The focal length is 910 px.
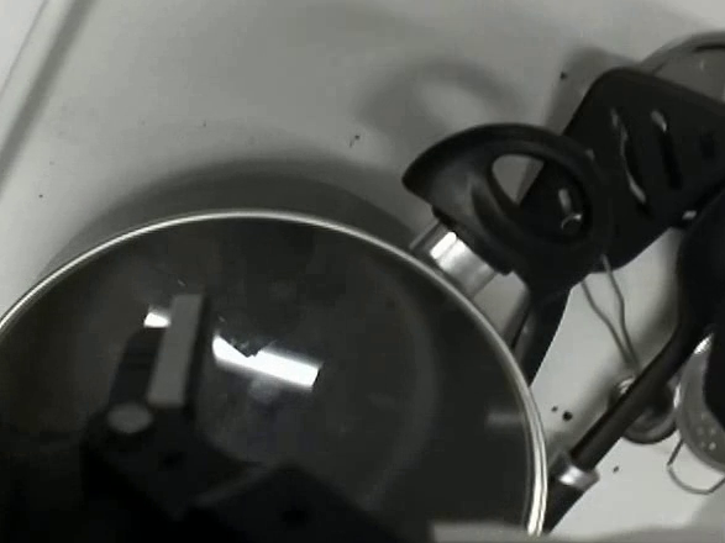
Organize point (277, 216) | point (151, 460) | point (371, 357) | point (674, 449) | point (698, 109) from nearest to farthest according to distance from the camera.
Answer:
point (151, 460) < point (277, 216) < point (698, 109) < point (371, 357) < point (674, 449)

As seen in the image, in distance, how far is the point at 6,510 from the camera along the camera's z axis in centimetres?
9.6

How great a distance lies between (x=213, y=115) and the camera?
0.440 metres

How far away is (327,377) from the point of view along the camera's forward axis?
1.545ft

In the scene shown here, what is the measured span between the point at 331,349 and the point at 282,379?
0.099 ft

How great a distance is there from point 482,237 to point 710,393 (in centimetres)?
19.9

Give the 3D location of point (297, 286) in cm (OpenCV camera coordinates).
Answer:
(-3.3, 0.7, 44.6)

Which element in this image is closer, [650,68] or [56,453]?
[56,453]

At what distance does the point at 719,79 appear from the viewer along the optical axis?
44.9 centimetres

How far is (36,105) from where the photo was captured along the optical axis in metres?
0.430

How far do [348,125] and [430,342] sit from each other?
0.115 m

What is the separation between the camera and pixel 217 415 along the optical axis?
47.2cm

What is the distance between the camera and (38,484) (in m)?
0.108

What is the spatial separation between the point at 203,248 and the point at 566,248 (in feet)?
0.513

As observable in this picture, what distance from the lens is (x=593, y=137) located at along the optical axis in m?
0.418

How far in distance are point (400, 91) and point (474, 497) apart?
199 mm

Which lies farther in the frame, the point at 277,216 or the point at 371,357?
the point at 371,357

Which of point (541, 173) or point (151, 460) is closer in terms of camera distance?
point (151, 460)

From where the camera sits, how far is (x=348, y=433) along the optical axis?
48.5 centimetres

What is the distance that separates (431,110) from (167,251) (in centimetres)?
15.0

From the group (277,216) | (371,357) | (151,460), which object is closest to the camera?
(151,460)

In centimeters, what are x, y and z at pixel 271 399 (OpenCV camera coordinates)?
(-4.8, 6.6, 47.2)

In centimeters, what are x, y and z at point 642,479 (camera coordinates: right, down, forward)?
(15.6, 11.6, 52.8)
